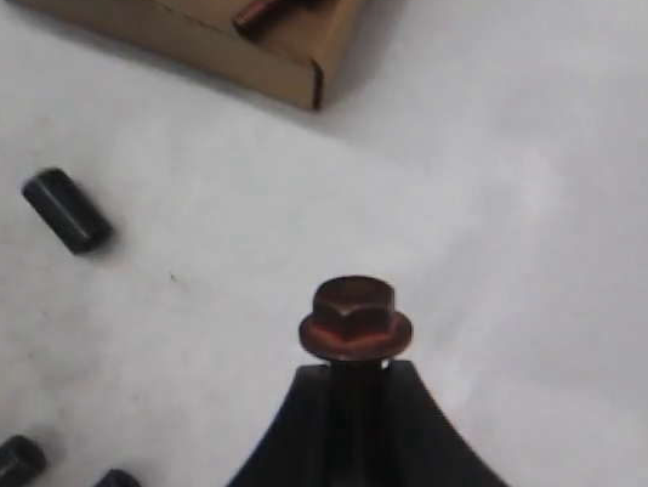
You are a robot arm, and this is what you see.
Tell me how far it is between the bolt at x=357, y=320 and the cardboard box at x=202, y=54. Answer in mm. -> ~176 mm
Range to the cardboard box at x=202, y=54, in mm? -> ~241 mm
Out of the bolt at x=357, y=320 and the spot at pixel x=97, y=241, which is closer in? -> the bolt at x=357, y=320
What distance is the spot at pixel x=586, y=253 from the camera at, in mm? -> ~249 mm
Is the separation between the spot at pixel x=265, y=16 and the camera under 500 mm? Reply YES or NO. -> YES
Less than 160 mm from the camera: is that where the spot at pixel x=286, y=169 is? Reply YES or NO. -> NO
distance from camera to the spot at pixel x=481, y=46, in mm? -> ~255 mm
